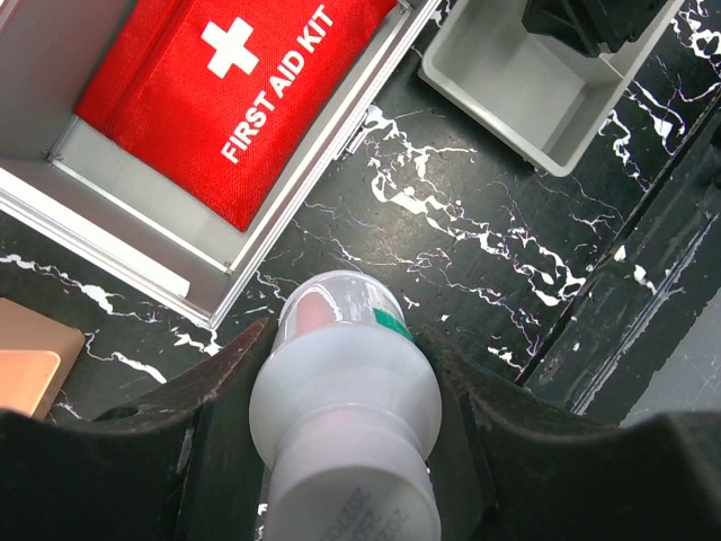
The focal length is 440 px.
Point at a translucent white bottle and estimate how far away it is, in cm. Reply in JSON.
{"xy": [346, 397], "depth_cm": 8.9}
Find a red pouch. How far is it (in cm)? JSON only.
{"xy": [208, 89], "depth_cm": 28.3}
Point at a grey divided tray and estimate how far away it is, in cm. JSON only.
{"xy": [544, 96], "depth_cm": 35.6}
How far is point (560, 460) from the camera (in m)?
0.045
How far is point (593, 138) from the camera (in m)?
0.374
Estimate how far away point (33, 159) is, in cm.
28.8
